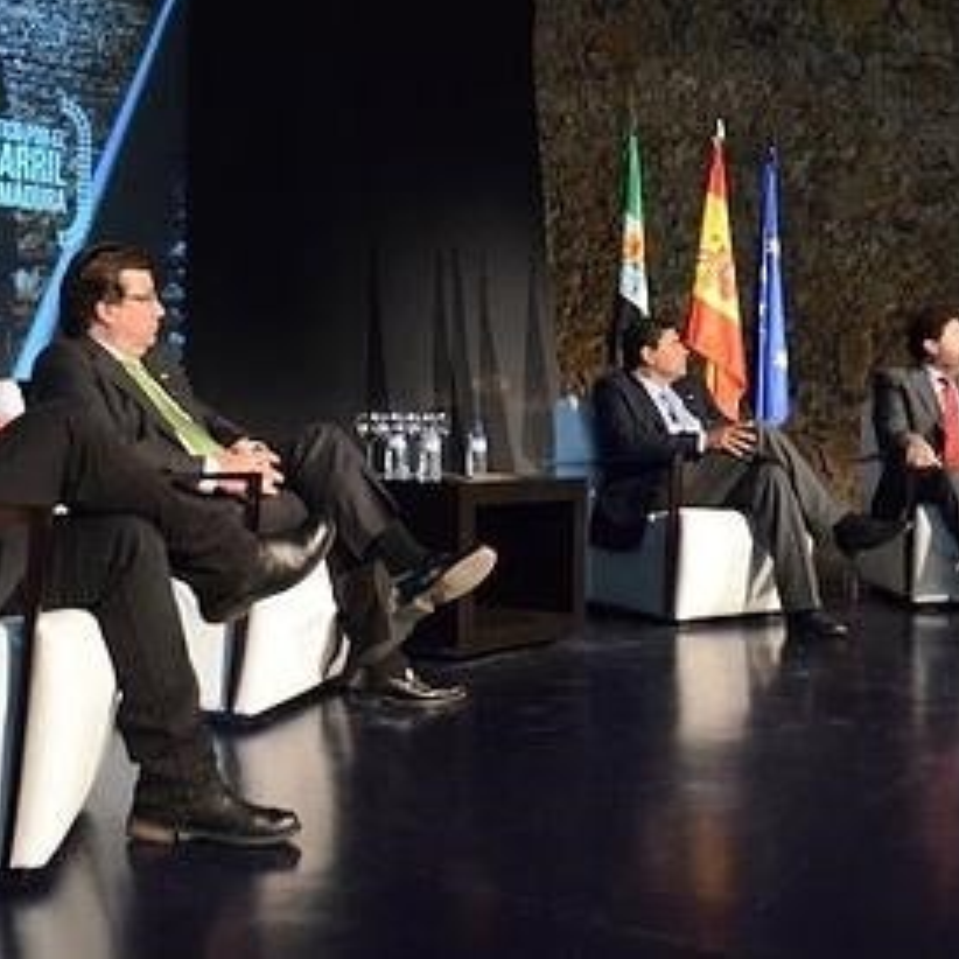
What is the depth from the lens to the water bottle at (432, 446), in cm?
446.5
